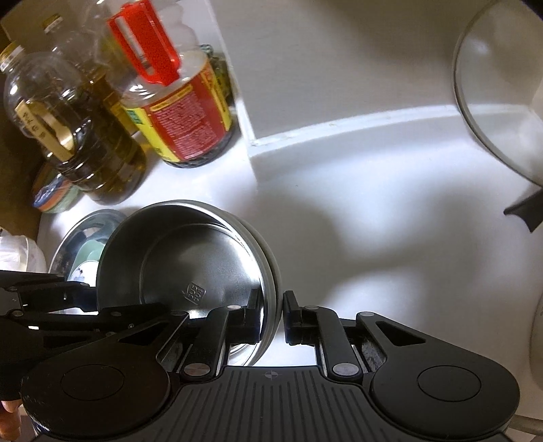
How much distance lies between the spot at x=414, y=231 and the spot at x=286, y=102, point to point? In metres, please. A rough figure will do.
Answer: around 0.18m
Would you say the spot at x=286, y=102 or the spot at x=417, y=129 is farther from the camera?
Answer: the spot at x=417, y=129
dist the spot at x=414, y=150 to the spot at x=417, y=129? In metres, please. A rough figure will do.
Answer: around 0.03m
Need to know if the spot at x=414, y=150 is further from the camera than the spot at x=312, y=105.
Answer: yes
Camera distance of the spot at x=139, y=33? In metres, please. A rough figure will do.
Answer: around 0.14m
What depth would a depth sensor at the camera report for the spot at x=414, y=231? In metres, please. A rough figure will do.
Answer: around 0.23m
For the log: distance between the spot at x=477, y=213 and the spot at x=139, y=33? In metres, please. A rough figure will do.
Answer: around 0.40m
